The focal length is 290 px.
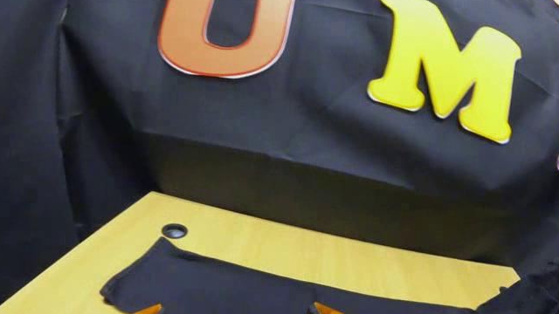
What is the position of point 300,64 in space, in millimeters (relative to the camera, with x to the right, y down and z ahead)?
(33, -150, 375)

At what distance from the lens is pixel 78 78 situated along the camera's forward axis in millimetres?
412

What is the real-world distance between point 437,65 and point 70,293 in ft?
1.972

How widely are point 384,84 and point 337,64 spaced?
0.072 meters

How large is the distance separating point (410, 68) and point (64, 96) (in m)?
0.589

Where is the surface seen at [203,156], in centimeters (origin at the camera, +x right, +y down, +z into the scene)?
(-12.1, -0.3, 44.1)

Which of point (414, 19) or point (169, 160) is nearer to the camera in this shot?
point (414, 19)

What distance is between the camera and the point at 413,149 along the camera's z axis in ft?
1.261

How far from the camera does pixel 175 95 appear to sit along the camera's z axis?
41.3 centimetres

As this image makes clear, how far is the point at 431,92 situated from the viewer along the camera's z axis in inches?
13.84

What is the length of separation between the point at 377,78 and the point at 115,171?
0.497 metres

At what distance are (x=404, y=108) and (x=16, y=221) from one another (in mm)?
716

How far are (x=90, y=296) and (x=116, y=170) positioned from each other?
30.7 centimetres

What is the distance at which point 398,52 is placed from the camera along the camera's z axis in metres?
0.347

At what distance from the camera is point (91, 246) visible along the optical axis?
1.056ft

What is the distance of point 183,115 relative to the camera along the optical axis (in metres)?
0.421

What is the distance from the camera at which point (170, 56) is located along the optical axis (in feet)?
1.294

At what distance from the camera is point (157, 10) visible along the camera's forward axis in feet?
1.232

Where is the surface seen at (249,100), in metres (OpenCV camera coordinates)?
(-0.042, -0.095, 0.401)
